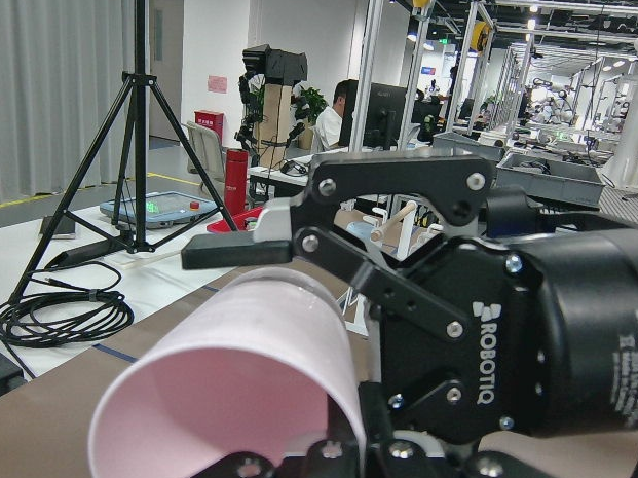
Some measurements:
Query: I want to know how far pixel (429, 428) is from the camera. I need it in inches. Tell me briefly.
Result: Pixel (429, 428) sits about 6.9 inches away.
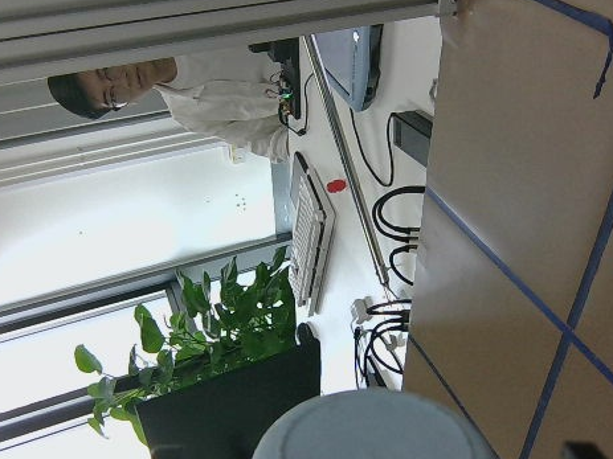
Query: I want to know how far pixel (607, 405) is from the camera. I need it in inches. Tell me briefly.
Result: Pixel (607, 405) sits about 19.5 inches away.
